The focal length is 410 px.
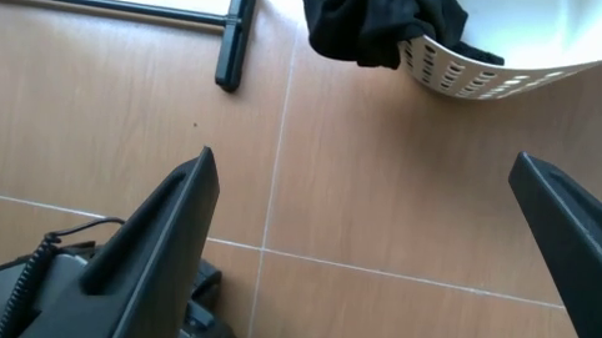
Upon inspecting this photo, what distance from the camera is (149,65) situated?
2.627 feet

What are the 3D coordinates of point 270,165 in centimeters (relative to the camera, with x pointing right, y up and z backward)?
(-5.2, 0.6, -74.3)

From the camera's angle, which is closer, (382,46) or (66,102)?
(382,46)

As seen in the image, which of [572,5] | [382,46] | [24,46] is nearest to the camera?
[382,46]

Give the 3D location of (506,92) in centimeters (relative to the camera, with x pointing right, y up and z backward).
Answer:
(28.1, 10.4, -53.4)

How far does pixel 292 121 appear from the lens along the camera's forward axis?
2.418 feet

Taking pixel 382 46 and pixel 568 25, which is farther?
pixel 568 25

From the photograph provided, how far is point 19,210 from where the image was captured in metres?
0.849

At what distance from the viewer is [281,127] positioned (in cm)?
74.1

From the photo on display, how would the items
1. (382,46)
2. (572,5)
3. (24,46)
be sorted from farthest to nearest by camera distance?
(24,46), (572,5), (382,46)

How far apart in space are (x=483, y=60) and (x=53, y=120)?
2.663 ft

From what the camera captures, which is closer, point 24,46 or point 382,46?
point 382,46

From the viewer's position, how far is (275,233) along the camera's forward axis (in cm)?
73.5

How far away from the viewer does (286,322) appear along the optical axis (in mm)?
721

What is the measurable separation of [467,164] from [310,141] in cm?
27.4

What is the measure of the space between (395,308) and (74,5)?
83.8 cm

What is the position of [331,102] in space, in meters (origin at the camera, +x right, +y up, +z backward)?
(0.057, 0.116, -0.723)

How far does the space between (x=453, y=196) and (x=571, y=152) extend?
0.202m

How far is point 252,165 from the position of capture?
2.462ft

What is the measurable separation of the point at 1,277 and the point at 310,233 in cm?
44.9

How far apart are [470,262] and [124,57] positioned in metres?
0.739

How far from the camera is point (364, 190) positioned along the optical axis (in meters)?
0.703

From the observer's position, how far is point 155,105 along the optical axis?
0.796 m
